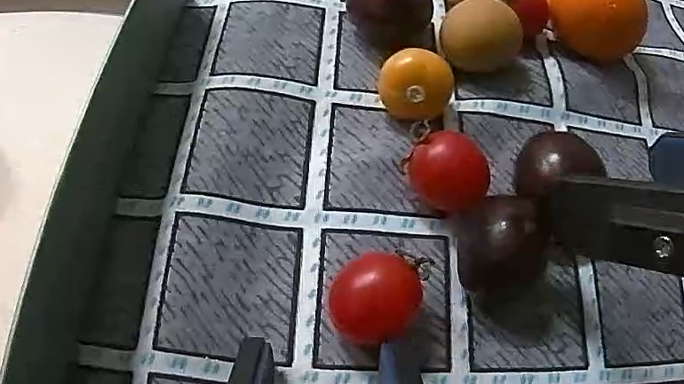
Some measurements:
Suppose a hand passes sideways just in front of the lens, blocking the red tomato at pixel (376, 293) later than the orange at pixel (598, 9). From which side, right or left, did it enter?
right
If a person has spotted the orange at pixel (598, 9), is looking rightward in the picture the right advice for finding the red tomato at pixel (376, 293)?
no
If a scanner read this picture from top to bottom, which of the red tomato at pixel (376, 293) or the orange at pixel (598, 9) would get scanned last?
the red tomato
